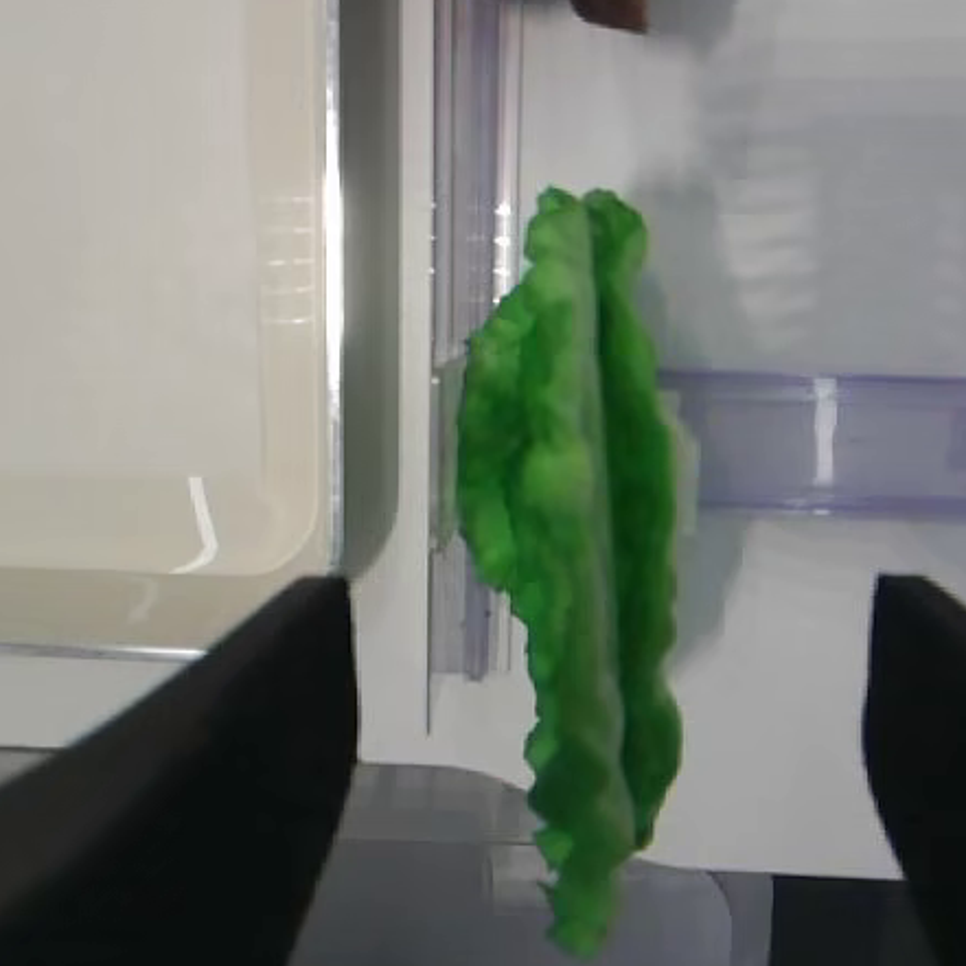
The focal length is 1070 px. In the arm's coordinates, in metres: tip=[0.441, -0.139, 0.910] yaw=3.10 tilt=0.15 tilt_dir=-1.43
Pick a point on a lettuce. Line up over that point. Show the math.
Lettuce: pixel (575, 592)
Where the gripper would land: (610, 628)
Offset right in the picture ≈ -0.004 m
Offset up in the picture ≈ 0.005 m
Picture right, in the arm's axes = (cos(yaw), sin(yaw)) = (cos(3.10), sin(3.10)) = (-0.999, 0.042)
Picture up, in the arm's axes = (-sin(yaw), cos(yaw)) = (-0.042, -0.999)
Move = offset right * picture right + offset up * picture up = -0.004 * (-0.999, 0.042) + 0.005 * (-0.042, -0.999) = (0.004, -0.005) m
Target = tip + move = (0.441, -0.139) + (0.004, -0.005) = (0.445, -0.144) m
Length of the move = sqrt(0.004^2 + (-0.005)^2) = 0.006 m
Lined up already (within 0.02 m)? 0.006 < 0.02, so yes
